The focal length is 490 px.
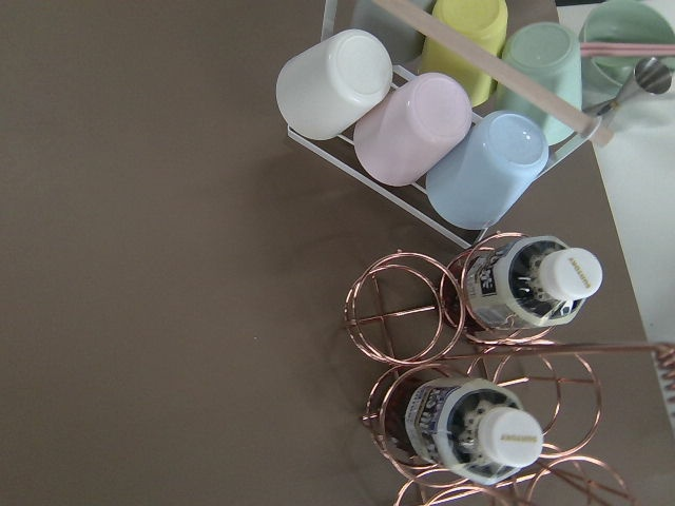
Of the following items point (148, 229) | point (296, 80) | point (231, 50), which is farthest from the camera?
point (231, 50)

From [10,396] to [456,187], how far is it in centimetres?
42.9

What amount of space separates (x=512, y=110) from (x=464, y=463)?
25.5 cm

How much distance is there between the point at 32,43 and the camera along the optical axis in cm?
50.0

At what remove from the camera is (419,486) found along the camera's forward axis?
46.3 centimetres

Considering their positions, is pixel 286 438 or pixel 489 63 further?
pixel 286 438

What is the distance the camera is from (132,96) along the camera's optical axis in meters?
0.502

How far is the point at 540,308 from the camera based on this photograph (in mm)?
360

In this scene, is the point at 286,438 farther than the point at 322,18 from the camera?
No

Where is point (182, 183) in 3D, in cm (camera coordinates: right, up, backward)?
(-15.5, 7.2, -49.1)

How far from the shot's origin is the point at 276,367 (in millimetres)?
468

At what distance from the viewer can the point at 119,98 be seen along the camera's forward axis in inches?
19.68

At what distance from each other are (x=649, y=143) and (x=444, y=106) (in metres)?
0.467

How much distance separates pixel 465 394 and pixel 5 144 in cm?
48.2

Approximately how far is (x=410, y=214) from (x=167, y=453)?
12.86 inches

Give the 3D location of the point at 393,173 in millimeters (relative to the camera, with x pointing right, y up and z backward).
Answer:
(45, 66, -393)

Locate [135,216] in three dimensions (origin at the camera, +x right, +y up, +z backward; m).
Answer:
(-0.198, 0.038, -0.480)

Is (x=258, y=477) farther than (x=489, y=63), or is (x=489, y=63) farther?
(x=258, y=477)

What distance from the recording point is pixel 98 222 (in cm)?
47.5

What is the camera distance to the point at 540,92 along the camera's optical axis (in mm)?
326

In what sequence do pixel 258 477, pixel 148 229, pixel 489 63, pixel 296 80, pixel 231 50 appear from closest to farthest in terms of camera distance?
pixel 489 63
pixel 296 80
pixel 258 477
pixel 148 229
pixel 231 50

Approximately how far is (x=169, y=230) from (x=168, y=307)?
0.075 meters

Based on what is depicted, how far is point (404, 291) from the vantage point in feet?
1.624
